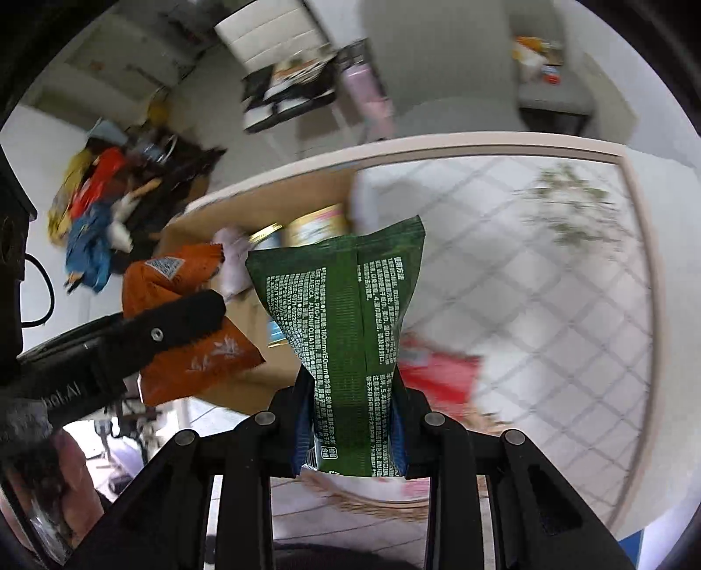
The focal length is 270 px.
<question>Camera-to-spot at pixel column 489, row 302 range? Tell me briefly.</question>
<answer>It's about 28.2 centimetres away.</answer>
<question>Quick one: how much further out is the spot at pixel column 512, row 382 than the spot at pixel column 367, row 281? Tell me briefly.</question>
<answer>The gap is 15.7 centimetres.</answer>
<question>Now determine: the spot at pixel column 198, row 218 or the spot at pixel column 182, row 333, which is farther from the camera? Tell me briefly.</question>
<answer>Probably the spot at pixel column 198, row 218.</answer>
